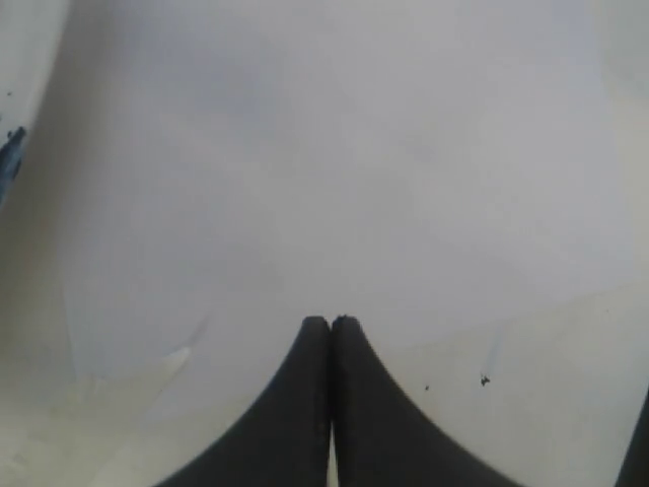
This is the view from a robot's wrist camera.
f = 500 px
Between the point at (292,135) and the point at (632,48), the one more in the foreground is the point at (292,135).
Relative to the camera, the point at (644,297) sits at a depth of 202 mm.
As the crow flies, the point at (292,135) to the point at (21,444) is 112 mm.
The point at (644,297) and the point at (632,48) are 104 mm apart.
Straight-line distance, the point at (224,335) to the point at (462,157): 102 mm.
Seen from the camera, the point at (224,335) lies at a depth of 147 mm.
